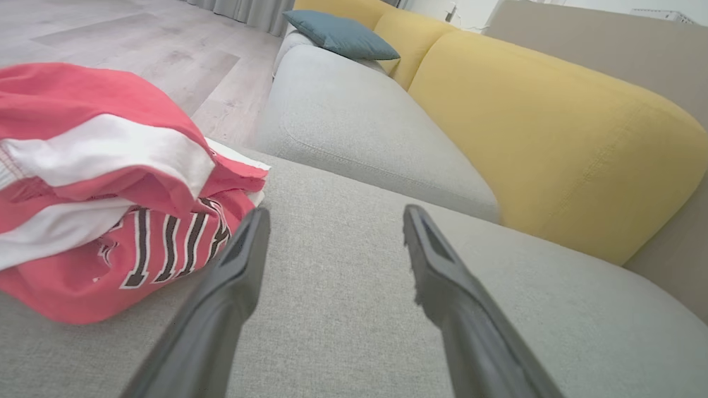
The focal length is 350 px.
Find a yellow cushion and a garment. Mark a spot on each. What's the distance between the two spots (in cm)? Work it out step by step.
Yellow cushion: pixel (586, 149), depth ≈ 68.9 cm
Garment: pixel (94, 187), depth ≈ 15.8 cm
Gap in the image plane ≈ 63.0 cm
Depth gap = 68.9 - 15.8 = 53.1 cm
Total distance = √(gap in the image plane² + depth gap²) = √(63.0² + 53.1²) = 82.4 cm
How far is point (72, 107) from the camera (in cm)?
16.3
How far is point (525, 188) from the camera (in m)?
0.80
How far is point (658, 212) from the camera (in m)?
0.72
